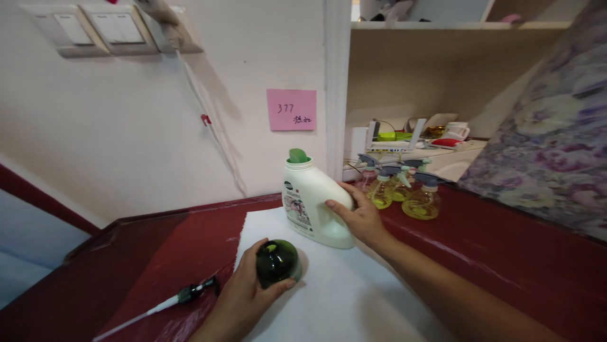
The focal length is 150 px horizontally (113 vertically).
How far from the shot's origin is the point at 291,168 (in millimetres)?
294

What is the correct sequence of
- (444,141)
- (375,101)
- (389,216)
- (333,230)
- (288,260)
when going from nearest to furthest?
(288,260) < (333,230) < (389,216) < (444,141) < (375,101)

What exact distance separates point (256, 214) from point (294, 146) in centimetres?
32.2

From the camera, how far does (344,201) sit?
0.925ft

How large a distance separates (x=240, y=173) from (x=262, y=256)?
1.132ft

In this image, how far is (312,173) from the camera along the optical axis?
296mm

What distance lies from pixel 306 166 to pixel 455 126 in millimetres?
915

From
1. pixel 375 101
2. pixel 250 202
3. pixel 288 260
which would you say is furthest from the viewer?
pixel 375 101

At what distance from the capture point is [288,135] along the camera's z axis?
18.57 inches

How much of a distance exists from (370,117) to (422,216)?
0.794m

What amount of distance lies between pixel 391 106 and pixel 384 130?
0.820 feet

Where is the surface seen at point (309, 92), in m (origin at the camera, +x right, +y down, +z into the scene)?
(0.031, -0.287, 0.413)

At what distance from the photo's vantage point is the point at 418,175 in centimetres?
37.6

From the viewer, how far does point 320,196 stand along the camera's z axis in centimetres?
29.0

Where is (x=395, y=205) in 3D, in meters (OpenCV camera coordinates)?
(0.299, 0.140, 0.459)

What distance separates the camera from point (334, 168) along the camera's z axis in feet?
1.876

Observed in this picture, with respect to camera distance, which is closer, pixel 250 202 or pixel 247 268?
pixel 247 268

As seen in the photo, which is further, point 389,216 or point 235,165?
point 235,165

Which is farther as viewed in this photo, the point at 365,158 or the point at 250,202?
the point at 250,202

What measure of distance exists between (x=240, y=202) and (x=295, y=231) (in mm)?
273

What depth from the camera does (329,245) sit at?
34.5 cm

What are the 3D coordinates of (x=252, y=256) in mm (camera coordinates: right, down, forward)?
(-79, 194, 256)

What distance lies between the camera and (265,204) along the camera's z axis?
1.782 feet
